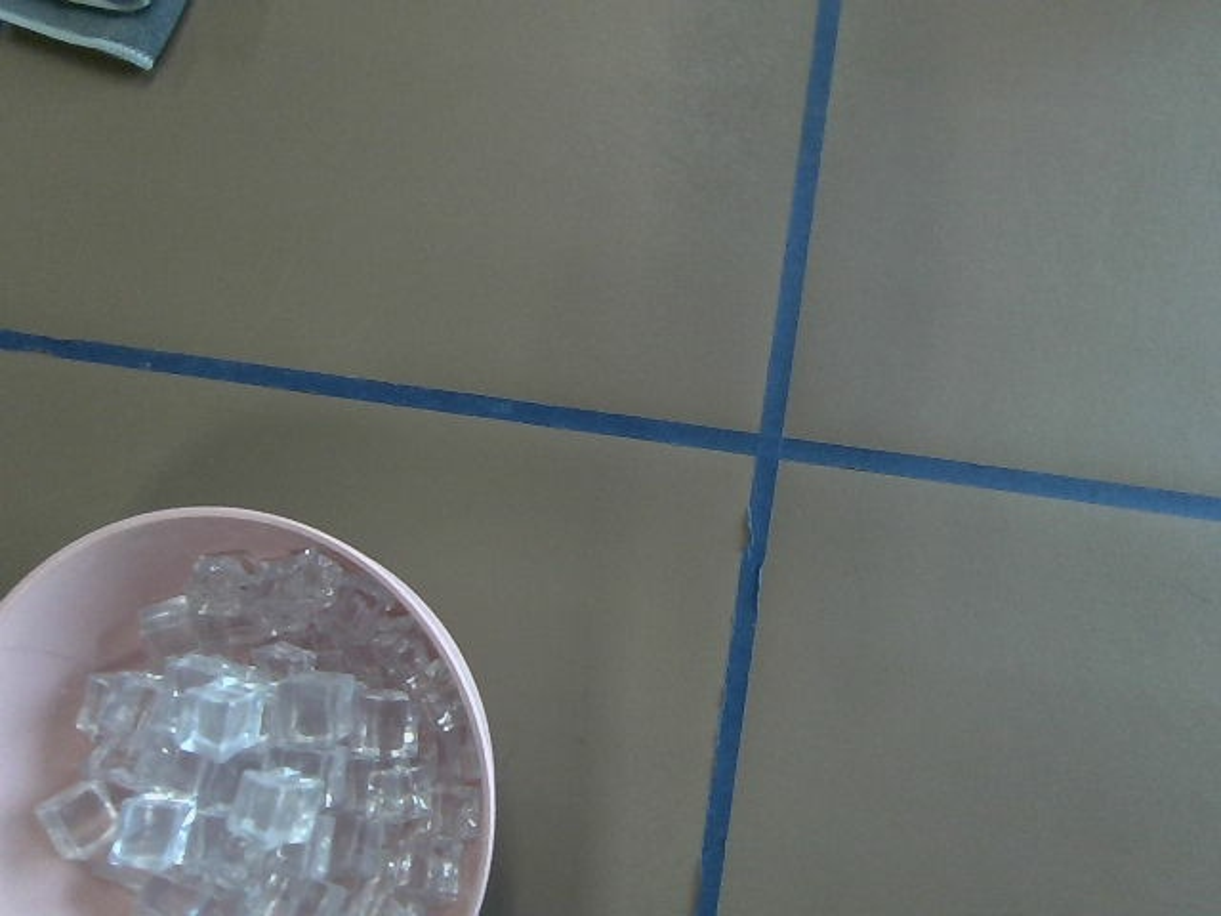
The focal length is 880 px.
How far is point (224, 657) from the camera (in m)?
0.360
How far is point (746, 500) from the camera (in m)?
0.390
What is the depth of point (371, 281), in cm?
41.1
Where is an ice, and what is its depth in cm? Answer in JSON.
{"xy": [79, 815], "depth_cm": 34.6}
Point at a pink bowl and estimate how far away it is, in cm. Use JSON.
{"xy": [69, 615], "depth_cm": 33.7}
